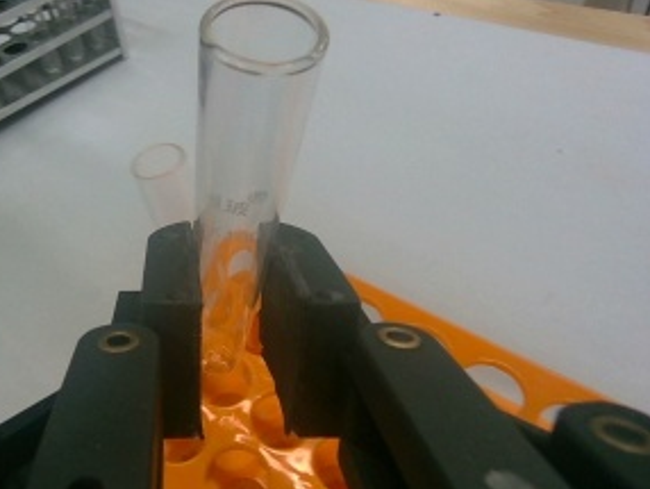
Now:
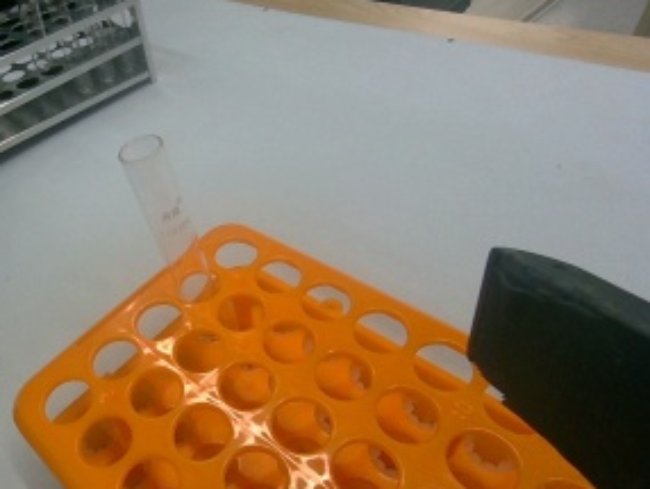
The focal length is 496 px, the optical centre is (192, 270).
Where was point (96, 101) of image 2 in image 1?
[65, 81]
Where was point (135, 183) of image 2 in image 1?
[151, 201]
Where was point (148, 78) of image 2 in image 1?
[120, 55]
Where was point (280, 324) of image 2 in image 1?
hidden
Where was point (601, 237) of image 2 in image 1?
[610, 229]
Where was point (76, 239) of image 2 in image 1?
[56, 241]
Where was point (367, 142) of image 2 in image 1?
[362, 126]
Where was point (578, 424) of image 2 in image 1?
on the gripper
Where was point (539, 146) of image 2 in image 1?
[539, 131]
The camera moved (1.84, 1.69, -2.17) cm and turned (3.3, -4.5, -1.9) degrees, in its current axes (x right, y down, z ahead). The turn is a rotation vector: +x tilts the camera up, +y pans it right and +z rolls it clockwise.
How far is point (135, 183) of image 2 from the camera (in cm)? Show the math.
In image 1: (151, 201)
Lens distortion: small
With the camera's turn undone = (151, 201) rotated by (-3.3, 4.5, 1.9) degrees = (192, 229)
Disparity in x = 192 - 135 = 57 px
Pixels from centre = 192 - 192 = 0 px
Depth = (focal length × move right - pixels from centre × move ahead) / disparity = (496 × 1.84 - 0 × (-2.17)) / 57 = (912.64 - 0) / 57 = 912.64 / 57 = 16.0 cm
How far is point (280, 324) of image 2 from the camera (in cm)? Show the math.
In image 1: hidden, so can't triangulate
Depth by eye ≈ 18.2 cm
